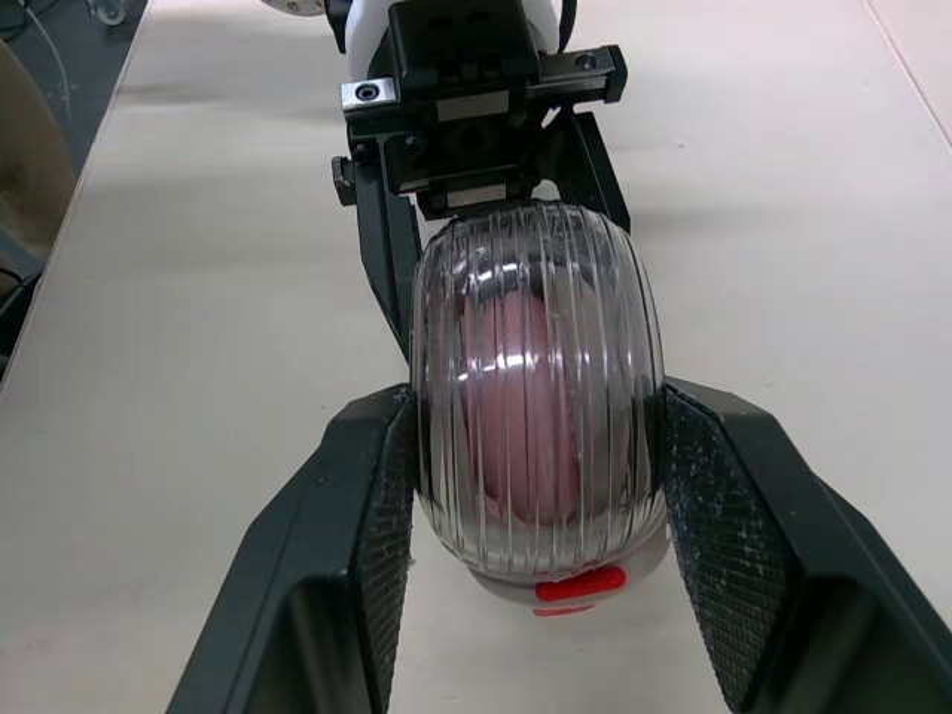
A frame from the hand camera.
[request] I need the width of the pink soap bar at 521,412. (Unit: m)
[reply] I'd estimate 0.016 m.
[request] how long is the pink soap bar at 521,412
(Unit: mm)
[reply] Somewhere around 36 mm.
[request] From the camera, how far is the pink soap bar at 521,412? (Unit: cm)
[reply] 8.9 cm, roughly.
